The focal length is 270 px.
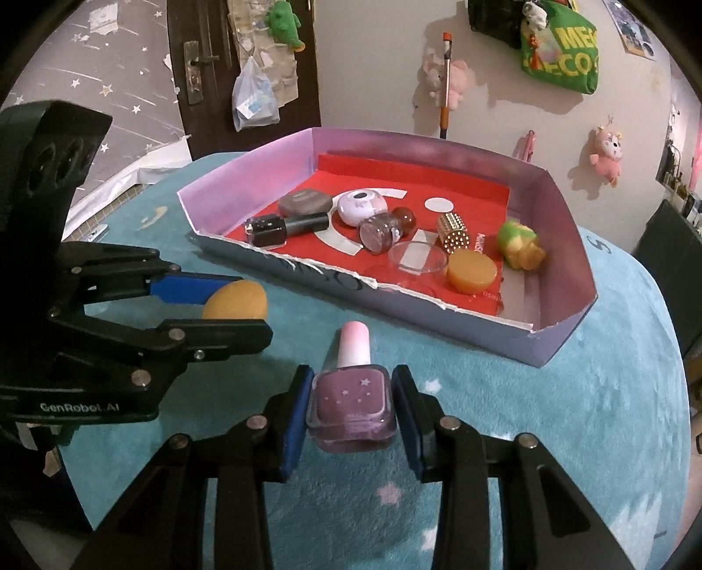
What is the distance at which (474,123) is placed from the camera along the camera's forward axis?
0.887 metres

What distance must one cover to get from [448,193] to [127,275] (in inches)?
12.44

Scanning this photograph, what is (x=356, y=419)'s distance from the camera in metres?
0.095

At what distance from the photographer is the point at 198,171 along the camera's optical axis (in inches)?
18.00

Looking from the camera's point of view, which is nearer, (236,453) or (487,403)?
(236,453)

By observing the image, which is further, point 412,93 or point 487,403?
point 412,93

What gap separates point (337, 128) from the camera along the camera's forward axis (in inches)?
11.90

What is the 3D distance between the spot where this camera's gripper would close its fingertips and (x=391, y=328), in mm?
52

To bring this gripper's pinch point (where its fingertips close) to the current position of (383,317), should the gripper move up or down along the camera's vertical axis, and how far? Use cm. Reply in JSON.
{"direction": "up", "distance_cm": 2.8}

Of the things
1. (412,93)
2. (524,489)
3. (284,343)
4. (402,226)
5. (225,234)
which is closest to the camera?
(524,489)

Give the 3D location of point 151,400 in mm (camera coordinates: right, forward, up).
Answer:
(-65, 65, -31)

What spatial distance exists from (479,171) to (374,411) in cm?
29.0

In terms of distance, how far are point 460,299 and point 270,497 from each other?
0.171 meters

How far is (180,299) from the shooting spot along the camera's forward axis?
0.433 ft

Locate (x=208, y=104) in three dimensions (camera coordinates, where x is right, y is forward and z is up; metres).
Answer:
(-0.505, 0.651, 0.708)

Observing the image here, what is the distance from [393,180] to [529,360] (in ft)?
0.857

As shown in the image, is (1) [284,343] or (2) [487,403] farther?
(1) [284,343]

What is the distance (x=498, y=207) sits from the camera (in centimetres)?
26.1

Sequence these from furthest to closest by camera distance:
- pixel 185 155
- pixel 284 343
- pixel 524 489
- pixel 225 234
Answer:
pixel 185 155 > pixel 225 234 > pixel 284 343 > pixel 524 489

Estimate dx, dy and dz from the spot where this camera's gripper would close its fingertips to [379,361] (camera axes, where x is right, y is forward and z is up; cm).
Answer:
(1.5, 2.6, 0.3)

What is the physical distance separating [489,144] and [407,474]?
1.276m

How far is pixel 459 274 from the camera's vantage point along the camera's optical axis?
0.174m

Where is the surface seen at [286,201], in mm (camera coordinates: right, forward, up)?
(-68, 260, 108)

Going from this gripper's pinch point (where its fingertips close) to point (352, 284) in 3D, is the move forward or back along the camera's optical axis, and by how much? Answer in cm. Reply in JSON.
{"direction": "forward", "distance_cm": 2.5}

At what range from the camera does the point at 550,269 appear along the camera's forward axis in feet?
0.554

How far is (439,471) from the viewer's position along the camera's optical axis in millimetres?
65

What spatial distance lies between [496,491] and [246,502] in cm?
11.9
